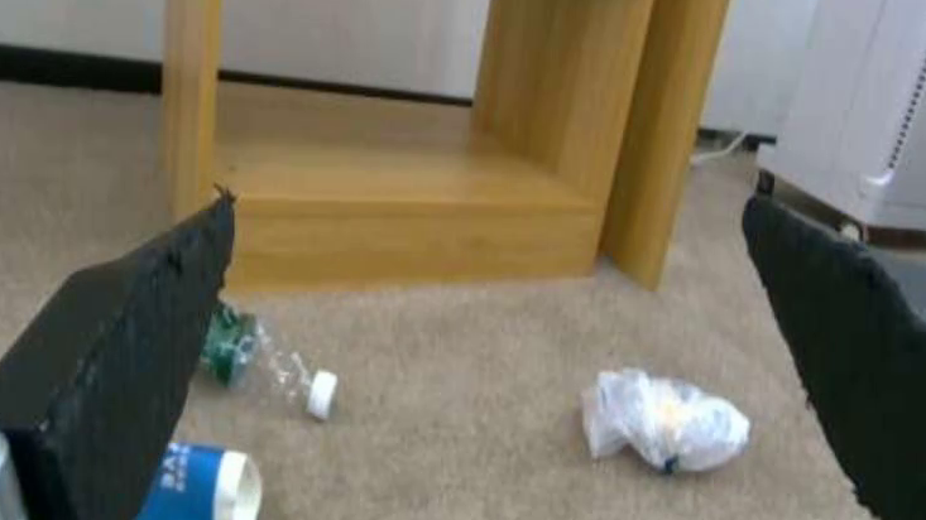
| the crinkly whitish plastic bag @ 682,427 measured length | 16.1 centimeters |
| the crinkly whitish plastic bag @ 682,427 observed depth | 59.4 centimeters |
